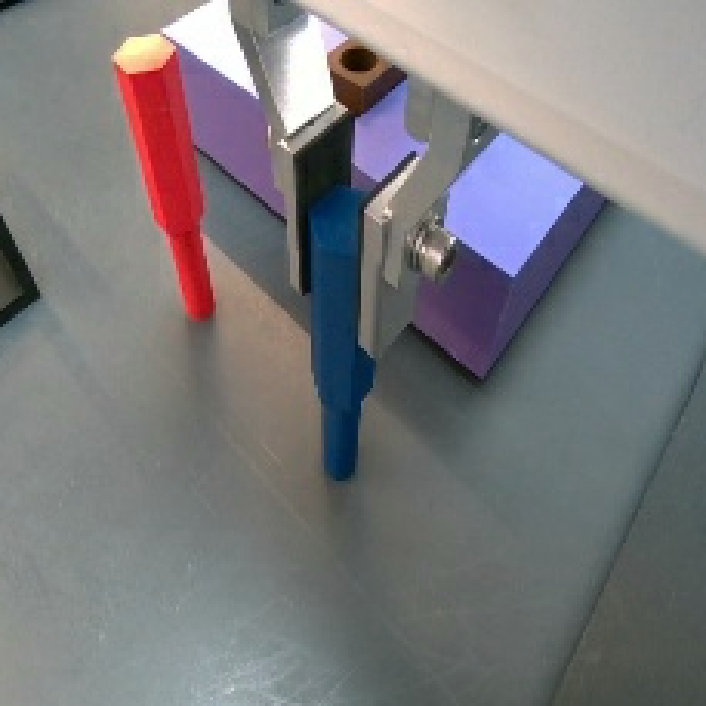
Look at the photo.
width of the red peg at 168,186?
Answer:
2.2 cm
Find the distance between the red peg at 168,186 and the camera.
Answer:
19.4 cm
